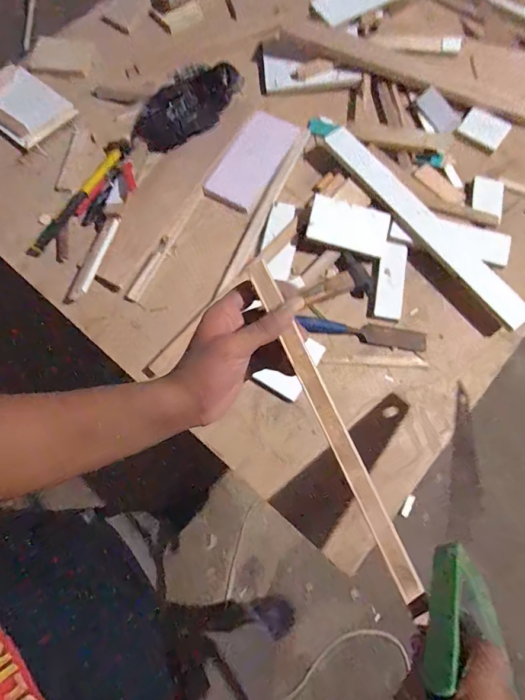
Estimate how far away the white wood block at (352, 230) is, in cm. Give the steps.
Edges: (308, 217), (387, 239)
True span ≈ 15.1 cm
Apparent span = √((387 - 308)² + (239 - 217)²) = 82 px
Focal length ≈ 410 px
Depth = focal length · true span / apparent span = 410 · 15.1 / 82 = 75.5 cm
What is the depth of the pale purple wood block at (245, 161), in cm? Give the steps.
Edges: (276, 118), (224, 203)
True span ≈ 20.2 cm
Apparent span = √((276 - 224)² + (203 - 118)²) = 100 px
Depth = focal length · true span / apparent span = 410 · 20.2 / 100 = 82.8 cm
